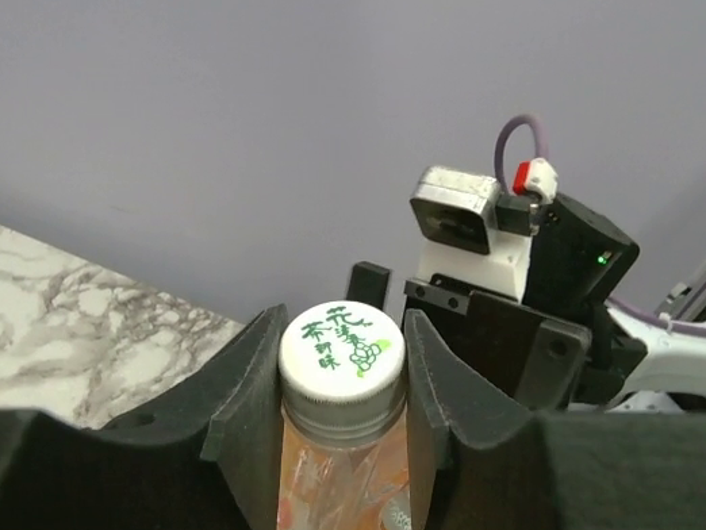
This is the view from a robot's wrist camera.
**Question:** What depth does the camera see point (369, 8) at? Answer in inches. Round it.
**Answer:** about 24 inches

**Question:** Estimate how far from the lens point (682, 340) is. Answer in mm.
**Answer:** about 430 millimetres

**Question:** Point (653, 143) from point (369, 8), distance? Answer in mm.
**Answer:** about 384 millimetres

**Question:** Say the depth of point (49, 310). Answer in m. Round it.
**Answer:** about 0.66 metres

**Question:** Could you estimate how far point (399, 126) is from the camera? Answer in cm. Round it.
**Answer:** about 67 centimetres

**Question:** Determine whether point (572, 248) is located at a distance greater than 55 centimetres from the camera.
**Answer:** no

